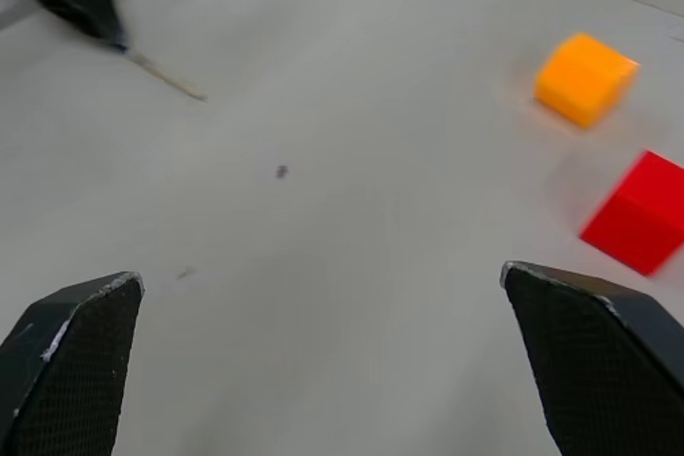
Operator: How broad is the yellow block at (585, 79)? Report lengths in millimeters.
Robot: 34 millimeters
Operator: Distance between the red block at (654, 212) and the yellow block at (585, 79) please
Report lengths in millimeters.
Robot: Around 77 millimeters, point to point.
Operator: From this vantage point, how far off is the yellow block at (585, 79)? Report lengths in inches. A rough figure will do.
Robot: Around 9 inches.
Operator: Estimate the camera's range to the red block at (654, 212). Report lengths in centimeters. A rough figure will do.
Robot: Depth: 18 centimeters.
